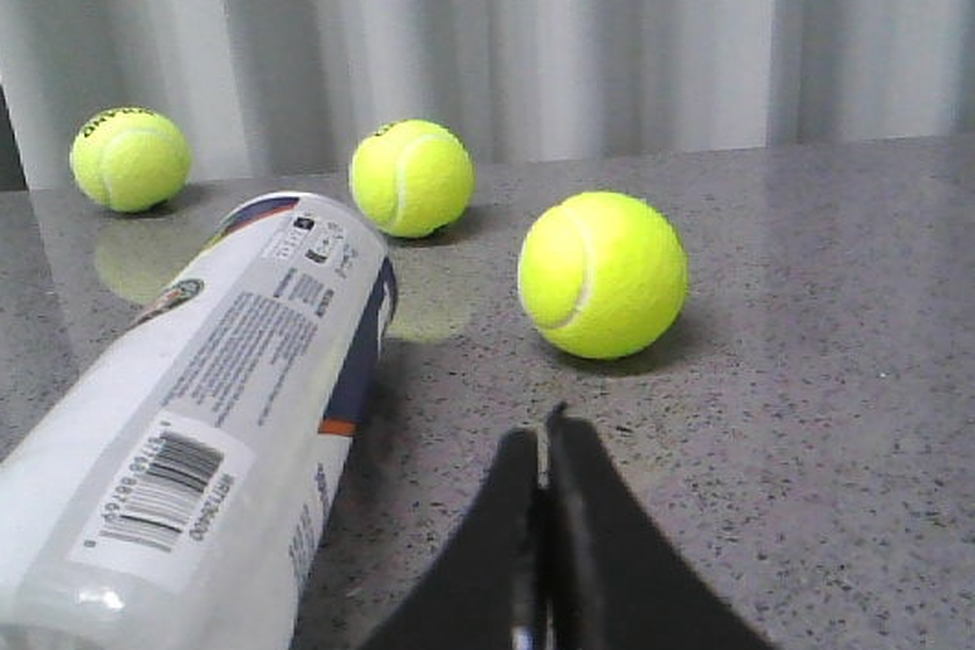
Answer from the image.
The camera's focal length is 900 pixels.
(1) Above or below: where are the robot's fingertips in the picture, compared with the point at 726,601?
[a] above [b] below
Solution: a
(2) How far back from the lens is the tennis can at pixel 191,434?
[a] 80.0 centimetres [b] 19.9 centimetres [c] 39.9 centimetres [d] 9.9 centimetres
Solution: b
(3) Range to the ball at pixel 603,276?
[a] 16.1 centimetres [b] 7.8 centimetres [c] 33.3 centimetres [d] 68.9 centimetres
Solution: c
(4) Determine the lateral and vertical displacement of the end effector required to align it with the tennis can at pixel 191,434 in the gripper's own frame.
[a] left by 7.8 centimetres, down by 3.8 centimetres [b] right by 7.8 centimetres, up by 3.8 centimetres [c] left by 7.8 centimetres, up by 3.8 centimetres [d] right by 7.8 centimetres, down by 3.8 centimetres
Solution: a
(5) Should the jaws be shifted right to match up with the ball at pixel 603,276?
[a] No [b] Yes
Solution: b
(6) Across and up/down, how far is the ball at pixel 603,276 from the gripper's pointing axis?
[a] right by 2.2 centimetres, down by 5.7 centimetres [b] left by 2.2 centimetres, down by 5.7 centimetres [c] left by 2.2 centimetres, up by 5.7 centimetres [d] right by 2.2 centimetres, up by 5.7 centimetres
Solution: a
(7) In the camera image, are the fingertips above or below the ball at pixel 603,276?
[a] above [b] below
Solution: b
